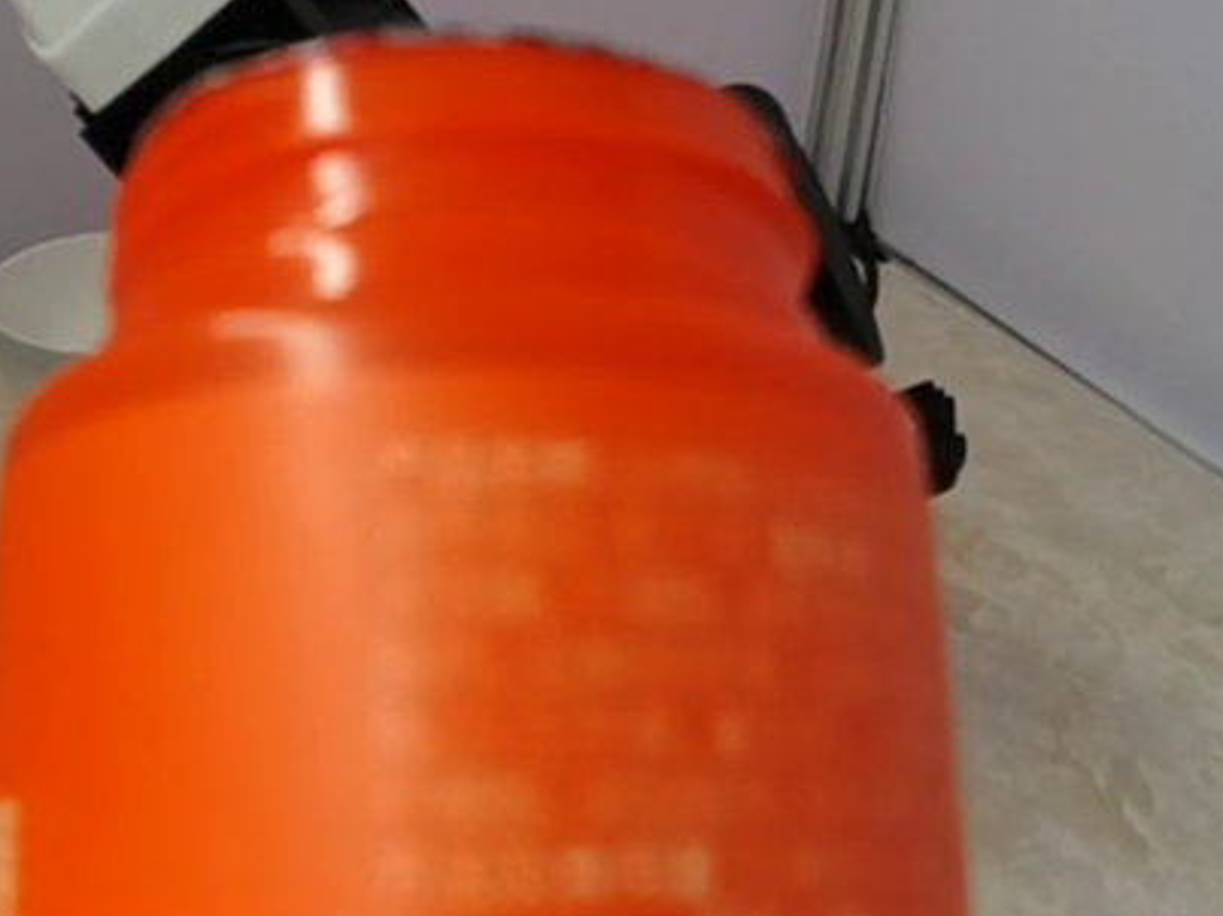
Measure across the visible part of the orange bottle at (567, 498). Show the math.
Actual size ≈ 4.4 cm
Edge pixels: (1, 498), (924, 498)
Size in the image = 924 − 1 = 923 px
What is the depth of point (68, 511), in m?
0.07
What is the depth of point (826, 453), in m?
0.07
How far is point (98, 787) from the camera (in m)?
0.06
